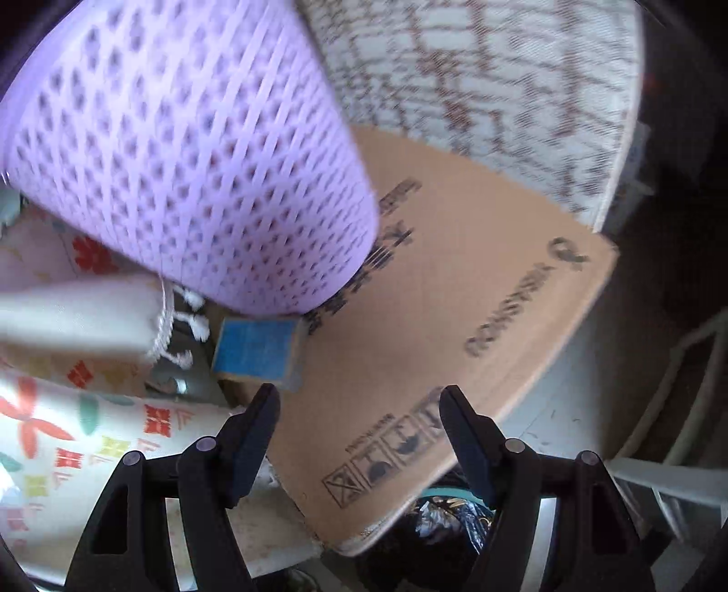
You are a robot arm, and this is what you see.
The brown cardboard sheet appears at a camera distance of 18.9 centimetres.
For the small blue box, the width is 5.1 centimetres.
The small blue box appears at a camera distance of 21.6 centimetres.
